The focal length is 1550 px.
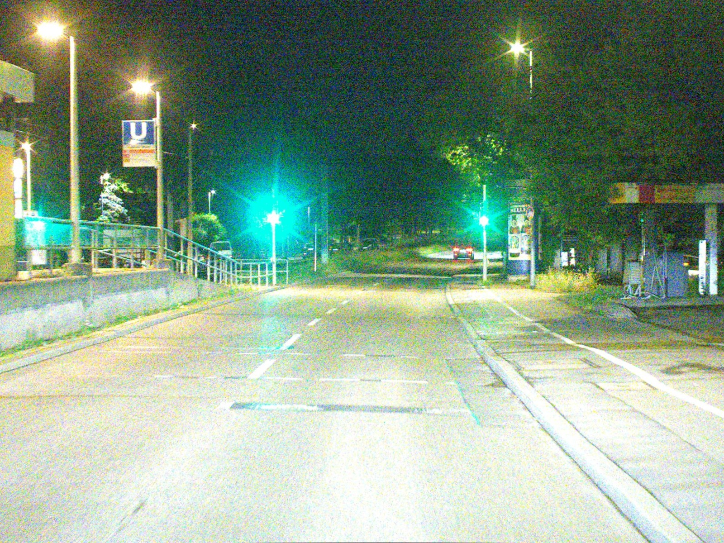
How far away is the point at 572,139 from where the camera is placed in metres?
34.8

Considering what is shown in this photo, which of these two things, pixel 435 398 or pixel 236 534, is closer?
pixel 236 534

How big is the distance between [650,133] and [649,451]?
74.2 ft

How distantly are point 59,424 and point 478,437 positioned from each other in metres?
3.59

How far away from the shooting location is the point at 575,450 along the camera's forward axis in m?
11.9

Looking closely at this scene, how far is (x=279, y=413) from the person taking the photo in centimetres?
1431

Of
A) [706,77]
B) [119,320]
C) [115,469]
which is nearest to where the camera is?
[115,469]

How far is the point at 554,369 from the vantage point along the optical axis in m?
18.5

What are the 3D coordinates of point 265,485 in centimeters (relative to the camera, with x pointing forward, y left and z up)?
(1006, 62, -138)

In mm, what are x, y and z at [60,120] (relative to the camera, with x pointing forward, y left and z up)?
(70407, 13694, 6803)

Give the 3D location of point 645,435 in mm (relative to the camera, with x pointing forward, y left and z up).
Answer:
(11984, -2189, -1256)

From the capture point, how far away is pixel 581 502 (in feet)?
31.5

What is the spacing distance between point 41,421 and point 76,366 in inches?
230

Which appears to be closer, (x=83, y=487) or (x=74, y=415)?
(x=83, y=487)

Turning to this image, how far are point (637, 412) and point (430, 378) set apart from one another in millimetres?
5190

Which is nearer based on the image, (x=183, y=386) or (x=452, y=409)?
(x=452, y=409)

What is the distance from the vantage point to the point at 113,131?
7038cm

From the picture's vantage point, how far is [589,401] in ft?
48.3

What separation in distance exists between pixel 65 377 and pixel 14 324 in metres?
2.74

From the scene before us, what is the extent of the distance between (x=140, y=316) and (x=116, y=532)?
20985 millimetres

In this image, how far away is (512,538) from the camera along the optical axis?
8.44m

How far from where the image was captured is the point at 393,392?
1661 centimetres

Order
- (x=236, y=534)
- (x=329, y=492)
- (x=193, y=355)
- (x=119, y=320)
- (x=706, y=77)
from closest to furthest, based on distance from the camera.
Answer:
(x=236, y=534)
(x=329, y=492)
(x=193, y=355)
(x=119, y=320)
(x=706, y=77)
